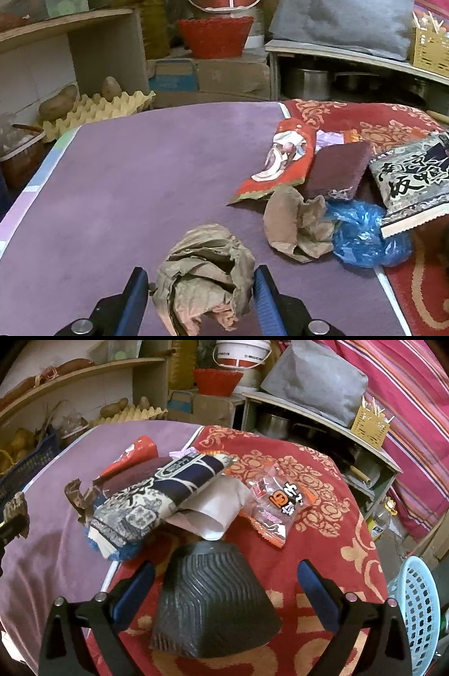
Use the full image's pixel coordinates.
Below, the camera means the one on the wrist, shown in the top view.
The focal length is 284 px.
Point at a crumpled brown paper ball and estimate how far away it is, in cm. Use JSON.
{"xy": [205, 280], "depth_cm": 11.0}
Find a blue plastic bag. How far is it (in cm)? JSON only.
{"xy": [367, 238], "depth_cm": 16.9}
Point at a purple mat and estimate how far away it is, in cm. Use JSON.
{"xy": [126, 197], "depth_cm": 28.4}
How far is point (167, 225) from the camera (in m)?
0.246
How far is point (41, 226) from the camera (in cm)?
25.9
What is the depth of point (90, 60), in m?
0.755
